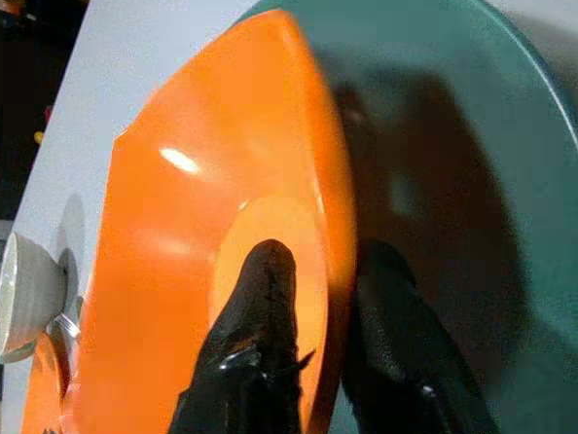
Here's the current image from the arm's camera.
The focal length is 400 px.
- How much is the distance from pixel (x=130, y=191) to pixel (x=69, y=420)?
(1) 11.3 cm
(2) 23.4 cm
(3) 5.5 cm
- (1) 11.3 cm
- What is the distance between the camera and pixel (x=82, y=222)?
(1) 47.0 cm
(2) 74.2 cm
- (1) 47.0 cm
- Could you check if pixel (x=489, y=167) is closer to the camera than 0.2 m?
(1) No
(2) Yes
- (2) Yes
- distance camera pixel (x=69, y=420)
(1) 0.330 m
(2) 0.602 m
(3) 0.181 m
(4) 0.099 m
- (3) 0.181 m
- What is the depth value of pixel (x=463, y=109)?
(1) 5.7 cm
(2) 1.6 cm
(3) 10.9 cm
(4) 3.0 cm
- (3) 10.9 cm
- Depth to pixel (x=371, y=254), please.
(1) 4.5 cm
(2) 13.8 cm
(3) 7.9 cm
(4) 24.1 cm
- (3) 7.9 cm
